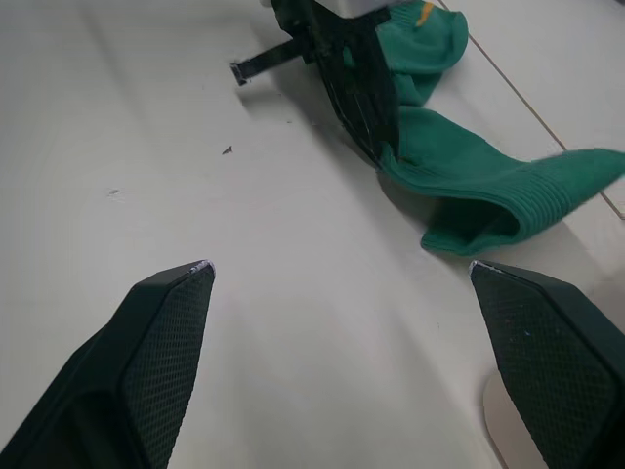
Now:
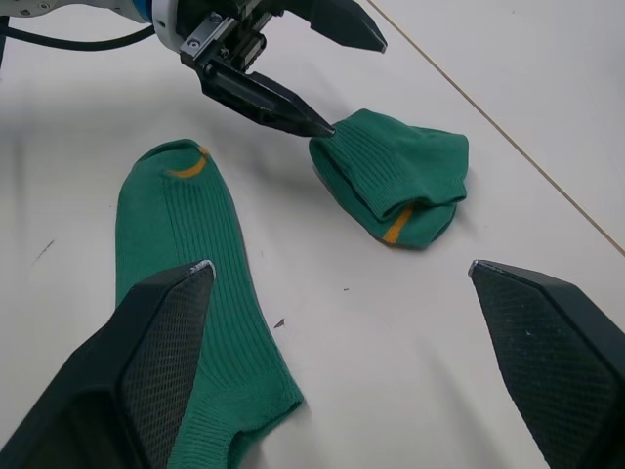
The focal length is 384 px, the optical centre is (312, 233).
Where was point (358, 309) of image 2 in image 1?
[302, 142]
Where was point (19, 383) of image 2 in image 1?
out of view
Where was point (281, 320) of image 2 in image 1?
[227, 151]
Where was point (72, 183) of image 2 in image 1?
out of view
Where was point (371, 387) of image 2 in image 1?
[317, 206]
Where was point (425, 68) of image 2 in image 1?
out of view
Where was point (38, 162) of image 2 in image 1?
out of view
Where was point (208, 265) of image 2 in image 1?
on the gripper
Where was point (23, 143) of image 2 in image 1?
out of view
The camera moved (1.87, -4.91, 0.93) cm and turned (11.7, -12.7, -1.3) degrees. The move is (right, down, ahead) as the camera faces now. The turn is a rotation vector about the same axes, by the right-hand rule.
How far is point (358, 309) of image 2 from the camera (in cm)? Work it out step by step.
In image 1: (302, 142)
Lens distortion: small
Corrected for the turn = (302, 142) rotated by (-11.7, 12.7, 1.3) degrees = (389, 222)
Parallax in y = 222 − 309 = -87 px
Pixels from centre = 222 − 233 = -11 px
Depth = (focal length × move down − pixels from centre × move ahead) / parallax = (384 × (-4.91) − (-11) × 0.93) / (-87) = (-1885.44 − (-10.23)) / (-87) = -1875.21 / (-87) = 21.6 cm
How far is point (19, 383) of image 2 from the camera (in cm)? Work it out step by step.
In image 1: out of view, so can't triangulate
Depth by eye ≈ 18.6 cm
